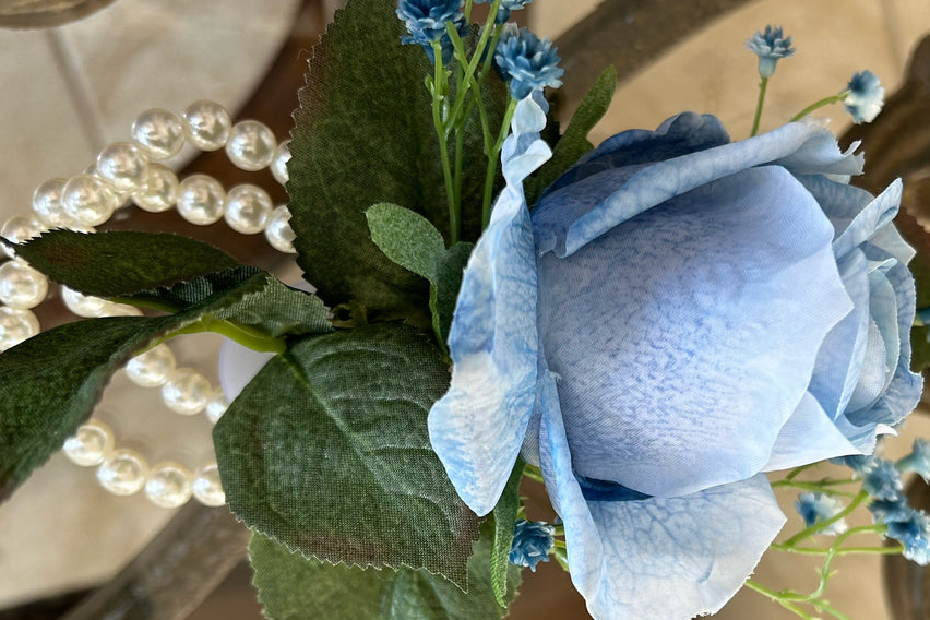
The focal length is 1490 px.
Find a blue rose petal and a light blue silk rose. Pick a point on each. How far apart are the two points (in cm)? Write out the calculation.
Blue rose petal: pixel (496, 335), depth ~ 16.1 cm
Light blue silk rose: pixel (676, 350), depth ~ 17.3 cm
Offset in the image plane ~ 2.0 cm
Depth offset = 17.3 - 16.1 = 1.2 cm
Distance = sqrt(offset in the image plane**2 + depth offset**2) = sqrt(2.0**2 + 1.2**2) = 2.3 cm
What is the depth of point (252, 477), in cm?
18.7
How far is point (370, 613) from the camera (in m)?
0.21
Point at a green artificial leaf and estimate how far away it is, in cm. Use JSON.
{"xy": [67, 389], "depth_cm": 17.2}
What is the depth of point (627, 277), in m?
0.18
